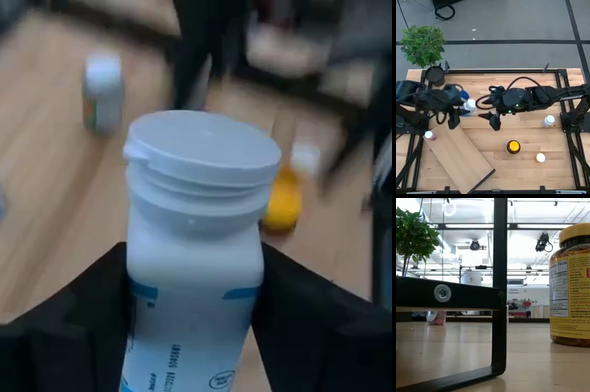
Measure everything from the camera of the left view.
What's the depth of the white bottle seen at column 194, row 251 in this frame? 3.3 inches
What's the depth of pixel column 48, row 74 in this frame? 23.8 inches
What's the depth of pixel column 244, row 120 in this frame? 26.3 inches
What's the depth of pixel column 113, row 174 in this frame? 21.2 inches
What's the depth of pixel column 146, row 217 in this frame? 3.4 inches
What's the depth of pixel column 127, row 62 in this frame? 26.3 inches
